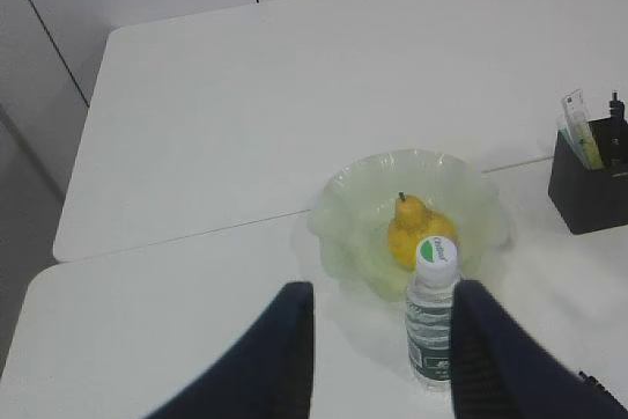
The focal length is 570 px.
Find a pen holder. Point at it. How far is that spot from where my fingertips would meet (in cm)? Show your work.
Where the fingertips would meet: at (381, 322), depth ~ 12.0 cm
Pen holder: at (595, 199), depth ~ 60.9 cm
Ahead = object depth - fingertip depth = 60.9 - 12.0 = 48.9 cm
Right of the fingertips ~ 23.6 cm
Down from the fingertips ~ -0.3 cm
Total distance = sqrt(ahead**2 + right**2 + down**2) = sqrt(48.9**2 + 23.6**2 + (-0.3)**2) = 54.3 cm
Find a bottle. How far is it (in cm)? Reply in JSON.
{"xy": [433, 282], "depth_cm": 42.9}
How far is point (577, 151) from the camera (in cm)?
61.1
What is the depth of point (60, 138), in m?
1.278
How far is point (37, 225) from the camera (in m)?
1.302
